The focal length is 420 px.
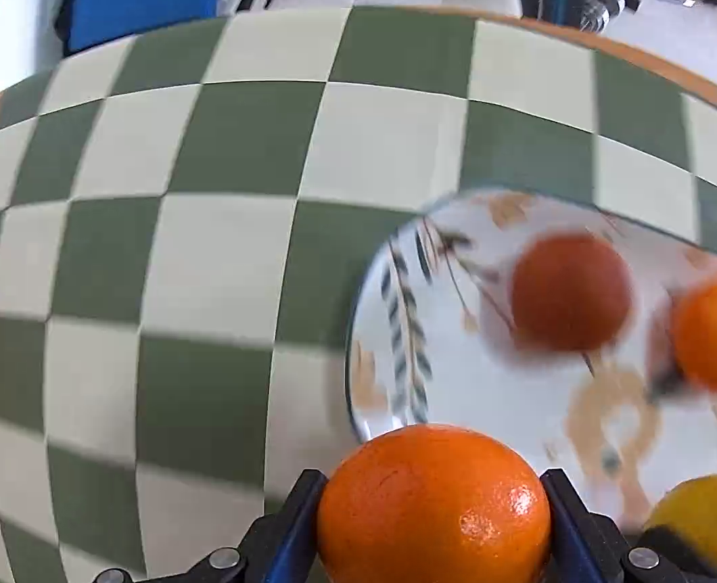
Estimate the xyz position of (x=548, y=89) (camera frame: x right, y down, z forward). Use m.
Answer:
(0.109, -0.131, 0.217)

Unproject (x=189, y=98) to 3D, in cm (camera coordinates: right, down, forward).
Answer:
(-11.0, -12.4, 22.7)

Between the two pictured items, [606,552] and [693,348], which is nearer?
[606,552]

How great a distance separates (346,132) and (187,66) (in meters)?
0.13

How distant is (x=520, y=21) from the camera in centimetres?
22.9

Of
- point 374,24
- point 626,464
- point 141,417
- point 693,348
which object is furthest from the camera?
point 374,24

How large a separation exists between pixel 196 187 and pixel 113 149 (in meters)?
0.08

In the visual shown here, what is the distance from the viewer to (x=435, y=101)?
218 mm

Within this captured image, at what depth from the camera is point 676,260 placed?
0.586 ft

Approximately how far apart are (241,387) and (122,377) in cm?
7.7

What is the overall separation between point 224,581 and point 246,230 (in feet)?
0.57

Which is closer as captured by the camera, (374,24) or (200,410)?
(200,410)

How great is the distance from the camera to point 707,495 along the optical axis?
0.308 ft

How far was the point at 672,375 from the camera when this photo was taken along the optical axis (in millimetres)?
183

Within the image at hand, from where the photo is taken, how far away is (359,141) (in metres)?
0.22

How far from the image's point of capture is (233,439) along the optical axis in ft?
0.65

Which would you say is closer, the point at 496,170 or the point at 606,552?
the point at 606,552

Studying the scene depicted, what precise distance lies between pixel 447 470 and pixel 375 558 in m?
0.03

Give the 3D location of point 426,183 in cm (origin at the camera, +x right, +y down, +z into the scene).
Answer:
(3.4, -5.7, 21.1)

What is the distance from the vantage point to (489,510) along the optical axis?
76 millimetres

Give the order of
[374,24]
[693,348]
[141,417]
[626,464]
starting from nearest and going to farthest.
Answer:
1. [693,348]
2. [626,464]
3. [141,417]
4. [374,24]

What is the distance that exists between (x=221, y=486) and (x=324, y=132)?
0.645 ft

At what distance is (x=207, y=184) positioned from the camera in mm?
217
